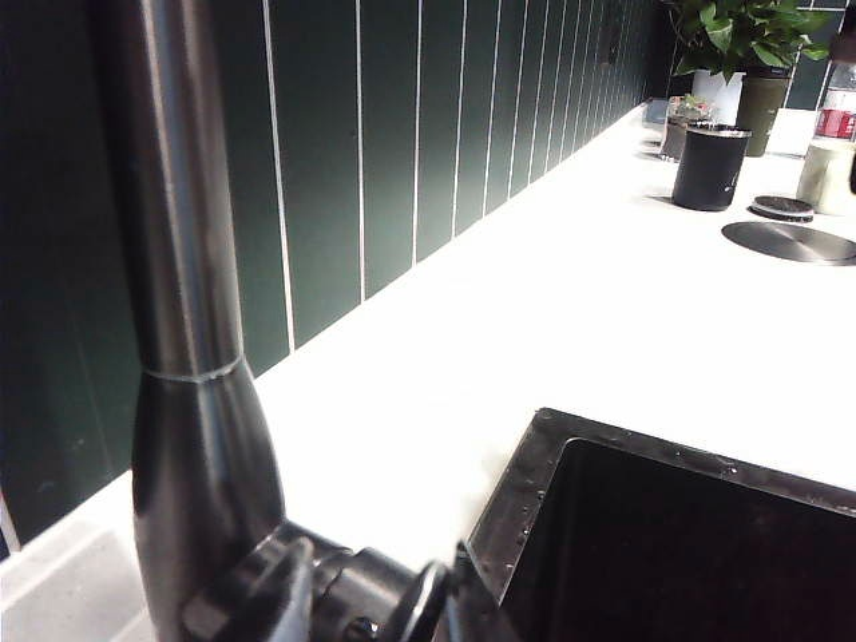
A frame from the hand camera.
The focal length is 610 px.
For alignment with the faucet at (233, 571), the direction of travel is left.
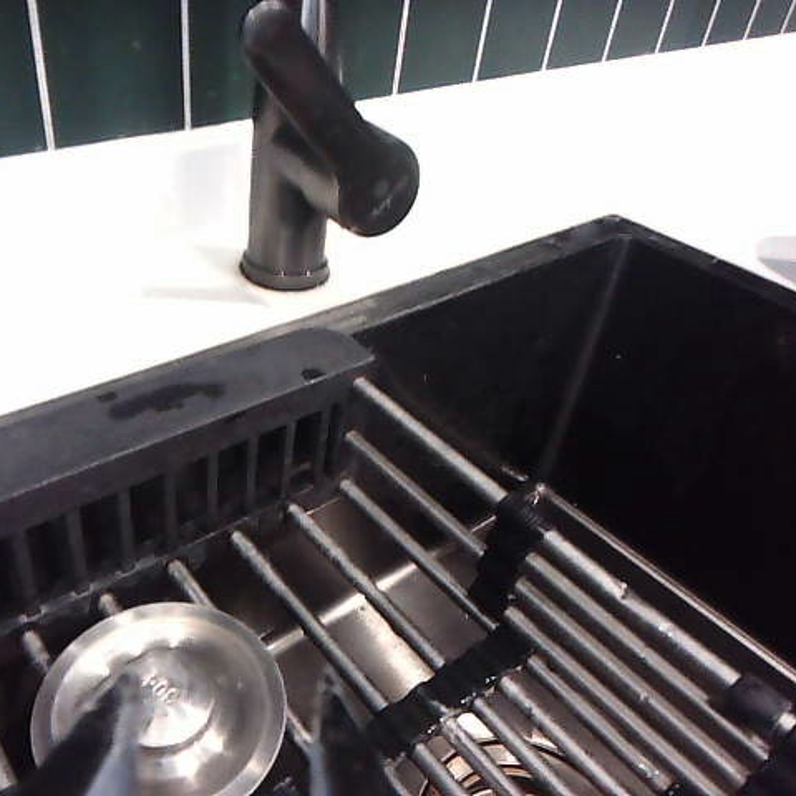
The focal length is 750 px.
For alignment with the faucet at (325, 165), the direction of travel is right.
